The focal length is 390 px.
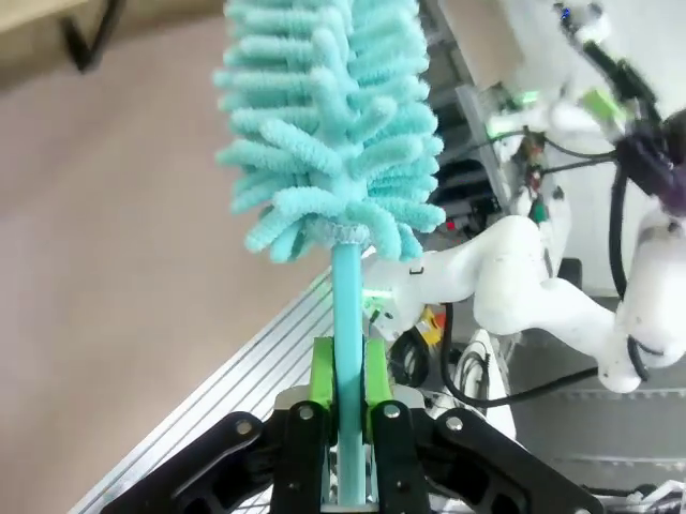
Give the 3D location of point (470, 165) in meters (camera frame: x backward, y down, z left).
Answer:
(-2.203, -0.589, -0.749)

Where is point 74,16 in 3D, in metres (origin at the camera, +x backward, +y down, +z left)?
(-0.342, -0.324, 0.354)

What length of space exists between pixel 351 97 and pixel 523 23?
285.4 cm

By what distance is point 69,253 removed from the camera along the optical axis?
0.361m

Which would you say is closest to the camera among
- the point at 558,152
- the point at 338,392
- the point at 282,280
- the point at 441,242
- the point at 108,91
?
the point at 338,392

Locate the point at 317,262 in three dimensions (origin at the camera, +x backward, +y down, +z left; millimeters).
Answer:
(-631, -1, 44)

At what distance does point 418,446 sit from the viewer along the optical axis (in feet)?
0.314

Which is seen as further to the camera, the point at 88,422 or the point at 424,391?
the point at 424,391

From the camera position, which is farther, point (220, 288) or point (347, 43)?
point (220, 288)

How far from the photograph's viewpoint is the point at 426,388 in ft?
3.326

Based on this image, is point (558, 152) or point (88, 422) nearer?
point (88, 422)

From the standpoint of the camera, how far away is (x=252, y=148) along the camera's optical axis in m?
0.105

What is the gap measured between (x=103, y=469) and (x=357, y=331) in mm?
434

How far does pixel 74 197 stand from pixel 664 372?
343.0cm

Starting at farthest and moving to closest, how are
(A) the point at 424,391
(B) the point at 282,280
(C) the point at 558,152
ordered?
(C) the point at 558,152 > (A) the point at 424,391 > (B) the point at 282,280

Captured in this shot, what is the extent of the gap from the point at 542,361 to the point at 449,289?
2.870m

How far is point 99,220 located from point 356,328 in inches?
15.72

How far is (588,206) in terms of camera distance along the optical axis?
284.0 cm

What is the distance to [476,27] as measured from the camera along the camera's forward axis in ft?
5.101

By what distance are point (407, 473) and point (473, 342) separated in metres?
1.077

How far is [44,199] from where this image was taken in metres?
0.339

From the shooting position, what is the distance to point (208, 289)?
0.489m

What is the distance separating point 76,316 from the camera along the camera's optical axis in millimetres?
362
